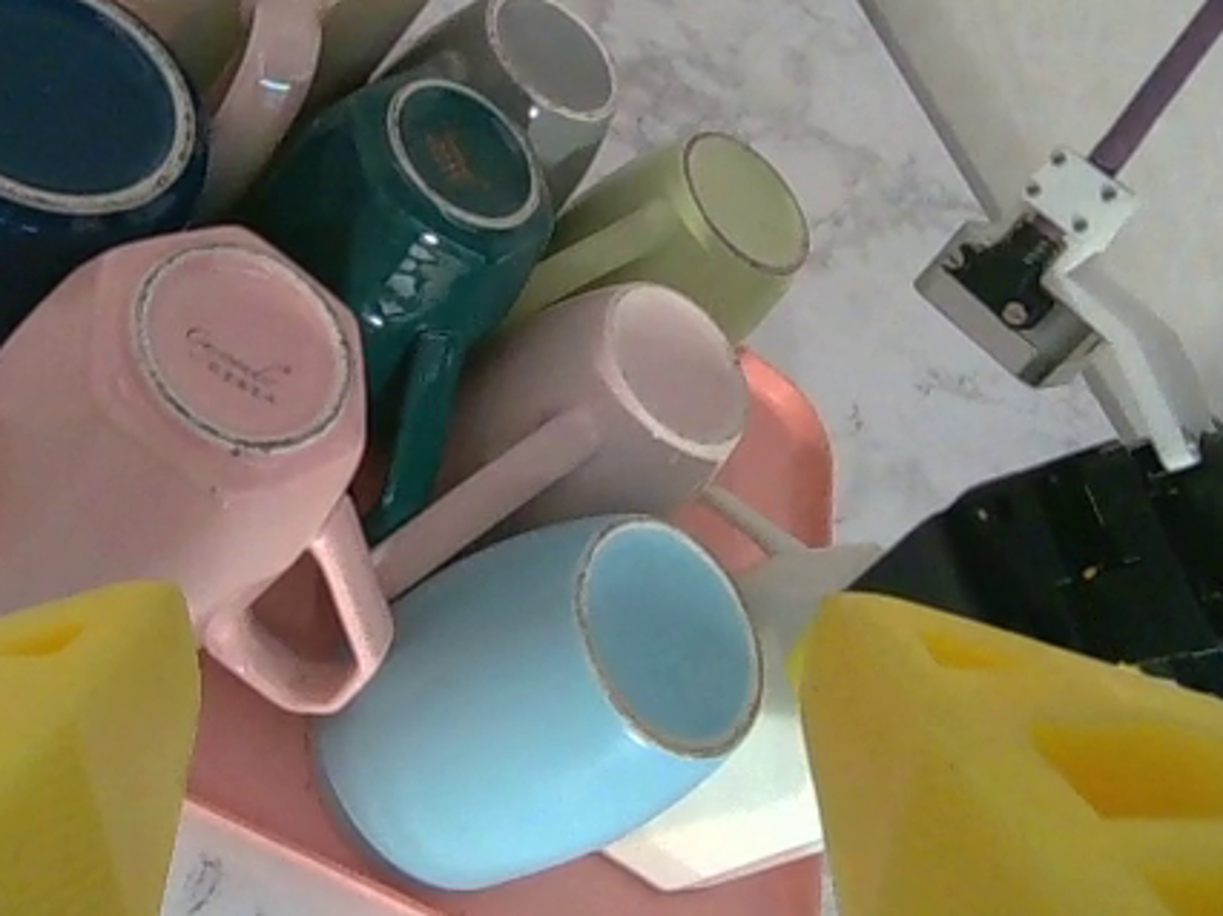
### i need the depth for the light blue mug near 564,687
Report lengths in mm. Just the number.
243

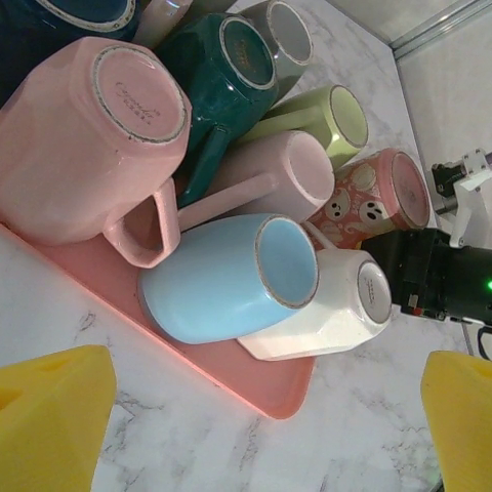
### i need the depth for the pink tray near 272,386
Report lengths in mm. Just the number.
342

